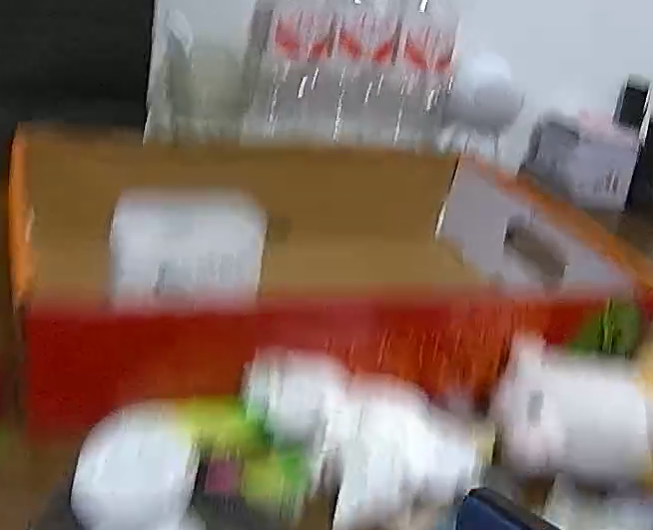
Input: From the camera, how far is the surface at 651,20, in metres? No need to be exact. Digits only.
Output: 0.81
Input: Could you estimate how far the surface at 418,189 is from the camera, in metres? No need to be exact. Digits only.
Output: 0.57
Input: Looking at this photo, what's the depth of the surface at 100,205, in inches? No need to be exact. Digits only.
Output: 19
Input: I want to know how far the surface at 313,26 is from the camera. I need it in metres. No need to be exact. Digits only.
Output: 0.65
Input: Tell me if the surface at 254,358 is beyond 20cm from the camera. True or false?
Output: true
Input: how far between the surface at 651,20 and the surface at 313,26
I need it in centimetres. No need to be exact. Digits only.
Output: 45
